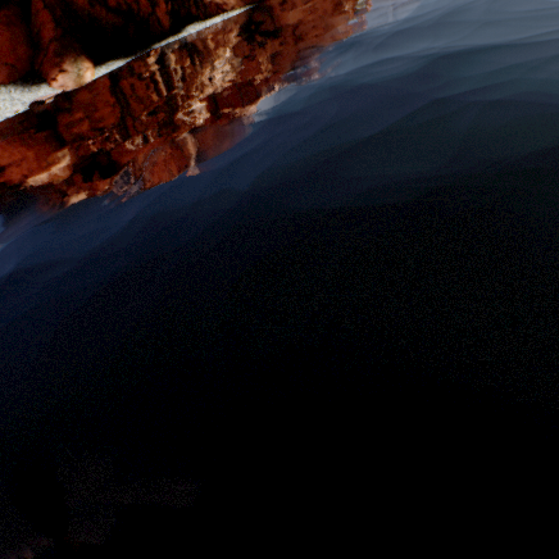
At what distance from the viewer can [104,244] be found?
41.3ft

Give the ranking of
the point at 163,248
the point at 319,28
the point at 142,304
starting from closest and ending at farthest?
the point at 142,304 < the point at 163,248 < the point at 319,28

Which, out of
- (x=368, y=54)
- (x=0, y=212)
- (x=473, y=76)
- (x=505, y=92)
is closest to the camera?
(x=505, y=92)

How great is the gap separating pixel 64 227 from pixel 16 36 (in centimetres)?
3411

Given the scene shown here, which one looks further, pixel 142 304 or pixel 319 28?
pixel 319 28

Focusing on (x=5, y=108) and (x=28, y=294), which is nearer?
(x=28, y=294)

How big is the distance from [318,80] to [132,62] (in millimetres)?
23987

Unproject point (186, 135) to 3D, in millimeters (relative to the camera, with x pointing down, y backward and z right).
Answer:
(-6388, -17587, -4131)

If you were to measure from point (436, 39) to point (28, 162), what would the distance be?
21.1m

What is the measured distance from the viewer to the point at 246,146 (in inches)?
589

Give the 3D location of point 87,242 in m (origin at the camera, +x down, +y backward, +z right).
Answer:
(-1.21, -12.92, -6.21)

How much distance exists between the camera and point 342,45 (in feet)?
67.7

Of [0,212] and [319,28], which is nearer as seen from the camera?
[0,212]

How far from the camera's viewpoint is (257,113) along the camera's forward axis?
674 inches

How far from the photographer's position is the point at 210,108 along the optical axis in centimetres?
1939

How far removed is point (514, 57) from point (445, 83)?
2.54m

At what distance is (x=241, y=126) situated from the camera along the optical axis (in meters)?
16.6

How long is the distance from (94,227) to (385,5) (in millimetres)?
22130

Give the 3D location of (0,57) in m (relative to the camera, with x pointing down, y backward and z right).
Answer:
(-20.26, -35.23, -25.37)

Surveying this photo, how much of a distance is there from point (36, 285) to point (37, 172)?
10582 mm

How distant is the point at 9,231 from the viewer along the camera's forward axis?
50.2 ft

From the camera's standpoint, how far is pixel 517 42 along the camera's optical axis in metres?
15.0

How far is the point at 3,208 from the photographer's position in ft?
56.7
